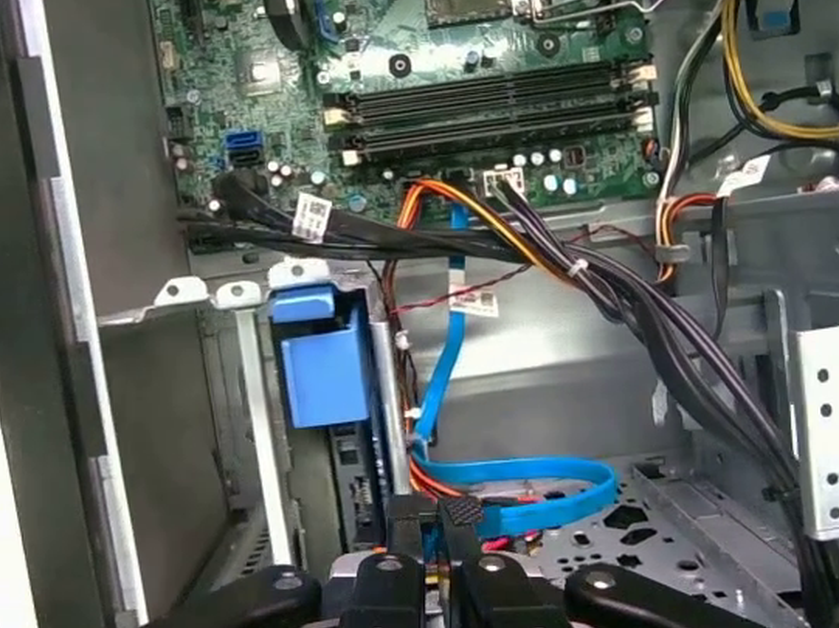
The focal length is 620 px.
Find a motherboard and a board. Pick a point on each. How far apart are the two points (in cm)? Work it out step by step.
Motherboard: at (351, 55), depth ≈ 30.8 cm
Board: at (230, 78), depth ≈ 30.8 cm
Difference in the image plane ≈ 6.2 cm
Depth difference = 30.8 − 30.8 = 0.0 cm
Distance = √(difference in the image plane² + depth difference²) = √(6.2² + 0.0²) = 6.2 cm
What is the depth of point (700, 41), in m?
0.297
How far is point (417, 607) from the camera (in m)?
0.098
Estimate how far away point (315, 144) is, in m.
0.310
